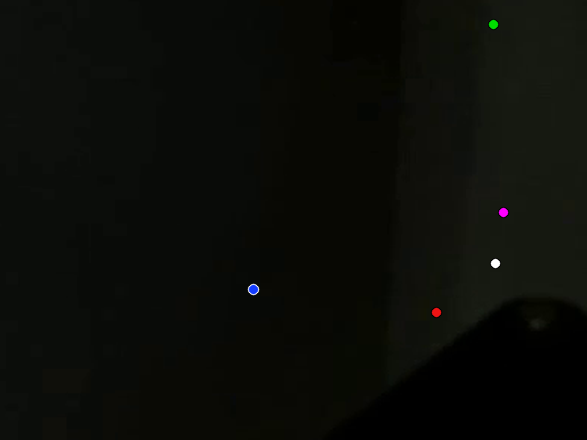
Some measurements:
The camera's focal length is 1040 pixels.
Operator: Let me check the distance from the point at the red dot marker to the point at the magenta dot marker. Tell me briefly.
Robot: The distance is about 4.5 centimeters.
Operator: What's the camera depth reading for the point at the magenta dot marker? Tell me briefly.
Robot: Close to 33.5 centimeters.
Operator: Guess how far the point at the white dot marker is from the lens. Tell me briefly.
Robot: 34.4 centimeters.
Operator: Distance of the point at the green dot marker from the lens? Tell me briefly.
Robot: I'd say 31.0 centimeters.
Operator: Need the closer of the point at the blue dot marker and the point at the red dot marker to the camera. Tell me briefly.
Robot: Closer: the point at the blue dot marker
